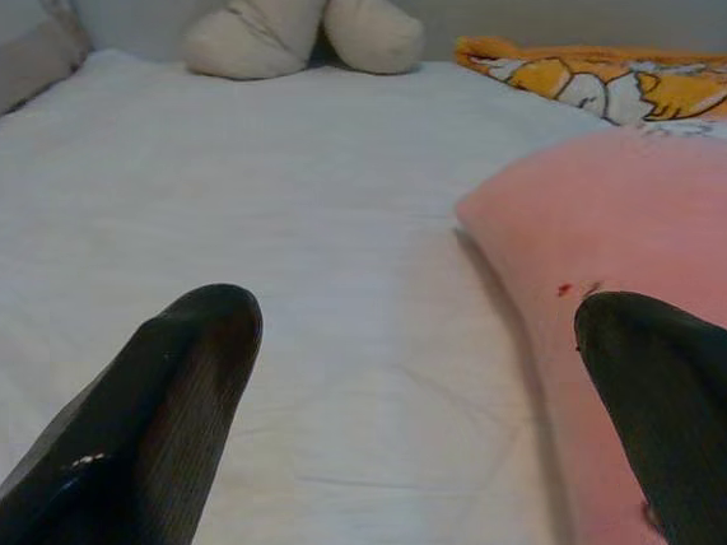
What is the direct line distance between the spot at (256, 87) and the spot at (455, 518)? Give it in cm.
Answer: 84.8 cm
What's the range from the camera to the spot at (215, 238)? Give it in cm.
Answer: 49.5 cm
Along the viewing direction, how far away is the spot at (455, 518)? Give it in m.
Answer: 0.267 m
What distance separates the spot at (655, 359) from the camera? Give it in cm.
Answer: 7.8 cm
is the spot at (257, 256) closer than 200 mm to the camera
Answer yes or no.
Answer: no
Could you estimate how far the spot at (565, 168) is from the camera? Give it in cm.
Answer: 36.3 cm
